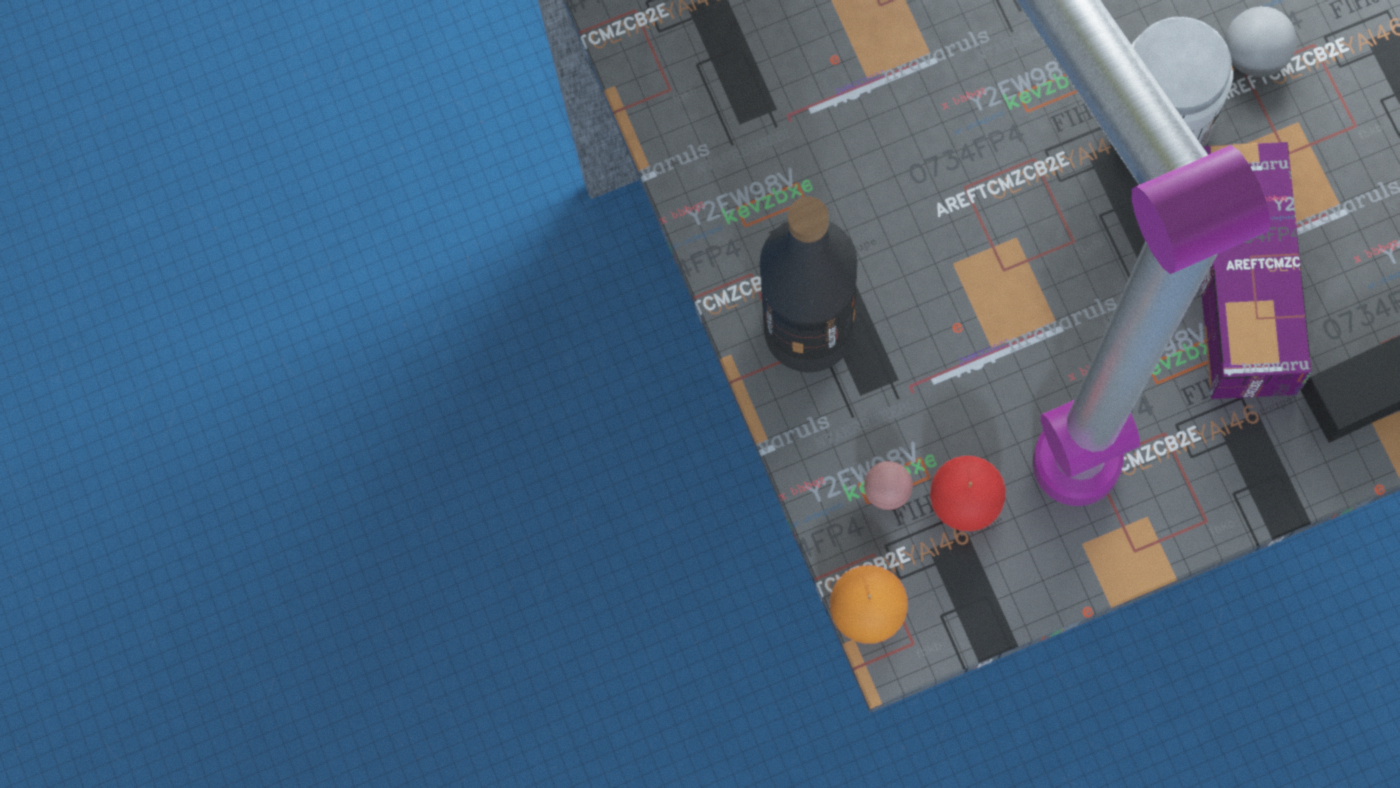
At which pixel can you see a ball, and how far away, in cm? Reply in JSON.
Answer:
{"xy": [1261, 41], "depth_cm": 221.7}

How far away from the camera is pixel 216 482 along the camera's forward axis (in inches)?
116.67

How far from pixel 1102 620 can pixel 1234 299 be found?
2.639ft

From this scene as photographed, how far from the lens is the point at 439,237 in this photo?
9.926 feet

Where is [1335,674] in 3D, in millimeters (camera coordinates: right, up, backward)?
(687, -303, -2857)

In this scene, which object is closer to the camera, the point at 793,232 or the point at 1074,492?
the point at 793,232

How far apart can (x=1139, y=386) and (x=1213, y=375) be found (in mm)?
345

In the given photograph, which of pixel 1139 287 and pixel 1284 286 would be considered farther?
pixel 1284 286

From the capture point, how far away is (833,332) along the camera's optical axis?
2121mm

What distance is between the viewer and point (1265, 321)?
2.140 m

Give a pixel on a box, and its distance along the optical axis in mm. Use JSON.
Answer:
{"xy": [1259, 295], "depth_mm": 2146}

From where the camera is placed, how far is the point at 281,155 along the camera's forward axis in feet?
10.035

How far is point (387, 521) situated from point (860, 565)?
905 mm

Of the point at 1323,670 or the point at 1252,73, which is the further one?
the point at 1323,670

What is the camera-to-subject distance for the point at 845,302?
2.067 m

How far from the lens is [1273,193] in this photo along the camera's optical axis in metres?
2.167

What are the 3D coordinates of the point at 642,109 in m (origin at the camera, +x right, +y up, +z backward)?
(-0.050, 0.246, -2.286)

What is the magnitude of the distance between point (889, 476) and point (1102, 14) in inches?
25.13

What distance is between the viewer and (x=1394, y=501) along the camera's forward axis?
9.520 ft
